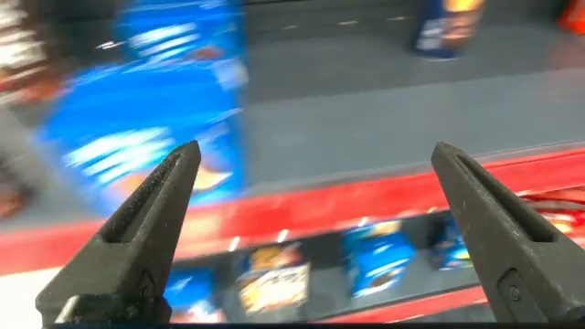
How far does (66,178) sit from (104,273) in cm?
26.9

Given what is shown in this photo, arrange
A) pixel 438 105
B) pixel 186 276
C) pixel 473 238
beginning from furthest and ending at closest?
pixel 186 276
pixel 438 105
pixel 473 238

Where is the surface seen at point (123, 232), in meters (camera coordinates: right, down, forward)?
(-0.046, 0.018, 0.081)

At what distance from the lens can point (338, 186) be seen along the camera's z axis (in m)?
0.27

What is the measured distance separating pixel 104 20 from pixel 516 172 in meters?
0.53

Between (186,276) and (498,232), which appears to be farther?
(186,276)

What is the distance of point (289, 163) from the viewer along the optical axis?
284 mm

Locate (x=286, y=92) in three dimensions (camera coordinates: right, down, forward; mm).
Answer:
(-7, -88, 364)

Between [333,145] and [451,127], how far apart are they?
0.430 ft

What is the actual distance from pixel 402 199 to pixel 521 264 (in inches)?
8.48

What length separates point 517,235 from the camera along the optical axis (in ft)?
0.25

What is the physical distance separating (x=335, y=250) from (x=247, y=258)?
224 millimetres

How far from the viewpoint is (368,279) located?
533 millimetres

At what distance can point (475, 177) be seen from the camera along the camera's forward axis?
9.8 cm

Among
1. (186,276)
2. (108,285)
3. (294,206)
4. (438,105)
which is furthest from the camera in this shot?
(186,276)

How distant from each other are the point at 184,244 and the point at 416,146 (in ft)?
0.79

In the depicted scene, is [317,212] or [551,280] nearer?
[551,280]

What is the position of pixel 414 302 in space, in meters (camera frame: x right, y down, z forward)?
(0.238, 0.268, 0.581)

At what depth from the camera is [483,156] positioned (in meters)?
0.29

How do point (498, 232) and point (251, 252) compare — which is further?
point (251, 252)

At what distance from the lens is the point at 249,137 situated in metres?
0.31

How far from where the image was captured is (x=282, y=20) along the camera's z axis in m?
0.44

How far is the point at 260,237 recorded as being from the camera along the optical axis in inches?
10.98
